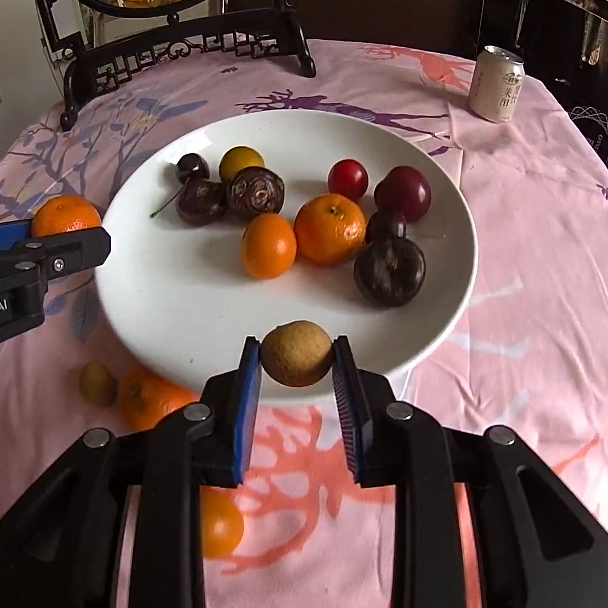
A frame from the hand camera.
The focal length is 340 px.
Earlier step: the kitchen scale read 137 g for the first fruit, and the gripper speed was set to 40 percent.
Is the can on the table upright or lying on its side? Upright
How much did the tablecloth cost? Can't tell from the photo
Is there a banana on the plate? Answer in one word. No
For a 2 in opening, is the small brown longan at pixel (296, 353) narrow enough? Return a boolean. True
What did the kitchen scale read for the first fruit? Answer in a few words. 137 g
